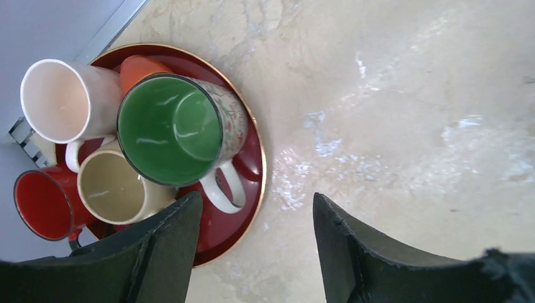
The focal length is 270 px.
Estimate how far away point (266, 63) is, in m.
0.329
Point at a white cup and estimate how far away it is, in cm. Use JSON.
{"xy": [71, 91], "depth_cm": 30.1}
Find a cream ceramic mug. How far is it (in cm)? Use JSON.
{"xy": [123, 198], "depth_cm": 31.7}
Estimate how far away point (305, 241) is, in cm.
36.2
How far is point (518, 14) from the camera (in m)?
0.274
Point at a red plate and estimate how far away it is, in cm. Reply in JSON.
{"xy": [223, 226], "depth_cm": 37.4}
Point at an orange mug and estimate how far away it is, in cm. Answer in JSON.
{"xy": [140, 66], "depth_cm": 31.1}
